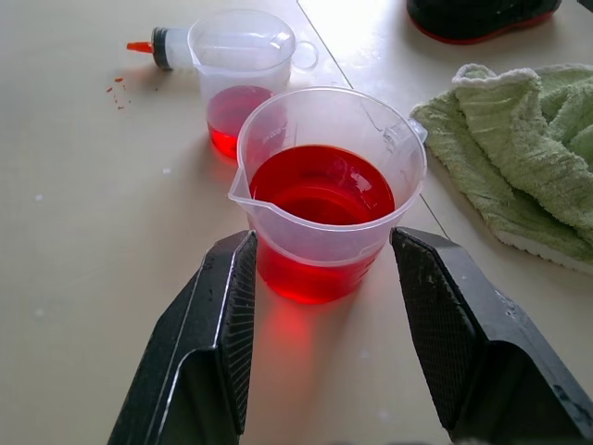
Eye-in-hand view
Comparing how far the spot at pixel column 309, row 298 and the spot at pixel column 444, row 133 are from the camera, the nearer is the spot at pixel column 309, row 298.
The z-distance from the camera to the spot at pixel column 269, row 140 is 20.9 cm.
The 3D distance between the spot at pixel column 269, row 140 and the spot at pixel column 466, row 212 comes to 18.5 cm.
The spot at pixel column 475, row 320 lies at a distance from the spot at pixel column 444, row 133 of about 29.5 cm.
The distance between the lens and the spot at pixel column 208, row 306 is 6.6 cm.
